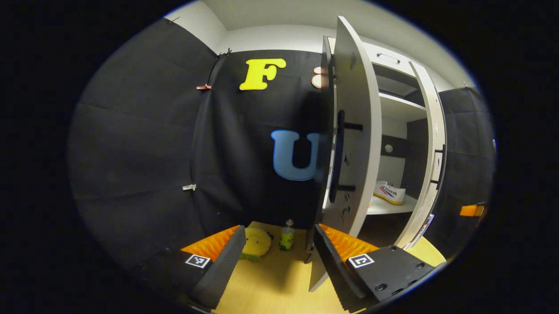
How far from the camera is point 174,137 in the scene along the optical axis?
601 mm

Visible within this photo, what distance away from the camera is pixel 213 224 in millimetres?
844

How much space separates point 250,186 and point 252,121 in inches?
16.92

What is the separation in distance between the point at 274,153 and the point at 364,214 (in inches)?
26.29

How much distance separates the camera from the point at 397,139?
0.58 m

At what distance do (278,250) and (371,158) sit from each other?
2.140 feet

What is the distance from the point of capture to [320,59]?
0.76 m

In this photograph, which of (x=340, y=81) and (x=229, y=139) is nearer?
(x=340, y=81)

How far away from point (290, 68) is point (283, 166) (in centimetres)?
72.6

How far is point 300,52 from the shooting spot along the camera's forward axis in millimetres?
765

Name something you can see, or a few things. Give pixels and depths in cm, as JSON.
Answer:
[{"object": "yellow-green bottle", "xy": [287, 237], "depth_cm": 55.4}, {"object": "white canvas shoe", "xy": [390, 193], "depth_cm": 44.0}]

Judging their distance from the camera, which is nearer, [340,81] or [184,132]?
[340,81]

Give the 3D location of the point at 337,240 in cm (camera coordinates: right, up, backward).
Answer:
(5.0, -8.2, -9.8)

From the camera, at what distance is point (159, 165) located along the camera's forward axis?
0.52 meters

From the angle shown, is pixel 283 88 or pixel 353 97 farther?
pixel 283 88

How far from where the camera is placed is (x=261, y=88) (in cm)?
78.4

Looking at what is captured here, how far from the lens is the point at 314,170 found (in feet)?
2.54

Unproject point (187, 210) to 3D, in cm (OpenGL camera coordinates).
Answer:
(-57.0, -37.7, -70.3)
